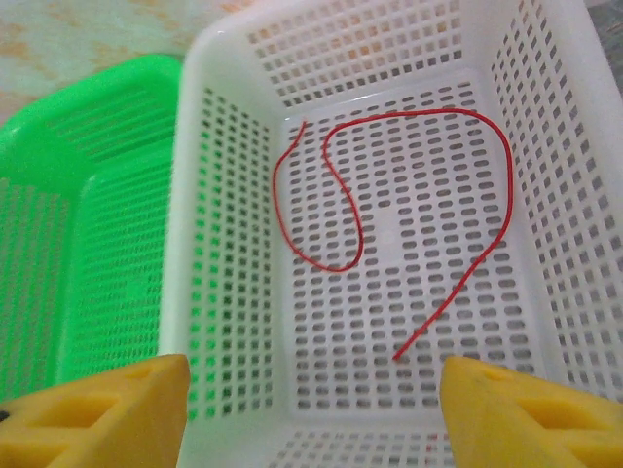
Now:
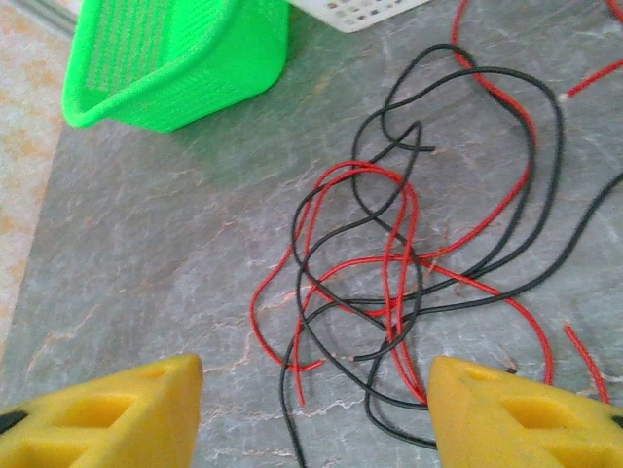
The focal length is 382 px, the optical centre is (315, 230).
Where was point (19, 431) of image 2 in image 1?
on the gripper
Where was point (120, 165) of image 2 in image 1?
out of view
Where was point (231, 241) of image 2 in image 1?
out of view
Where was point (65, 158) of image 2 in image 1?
out of view
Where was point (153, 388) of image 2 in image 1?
on the gripper
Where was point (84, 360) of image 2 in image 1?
out of view
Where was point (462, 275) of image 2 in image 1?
out of view
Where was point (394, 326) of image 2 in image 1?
out of view
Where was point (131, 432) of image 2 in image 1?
on the gripper
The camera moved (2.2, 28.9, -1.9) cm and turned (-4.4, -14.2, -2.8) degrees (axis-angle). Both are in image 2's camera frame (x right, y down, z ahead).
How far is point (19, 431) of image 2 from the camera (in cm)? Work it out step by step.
Same point in image 1: it moves with the camera, so can't triangulate
Depth ≈ 5.9 cm
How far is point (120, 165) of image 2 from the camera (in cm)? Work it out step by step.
Same point in image 1: out of view, so can't triangulate
Depth ≈ 49.6 cm
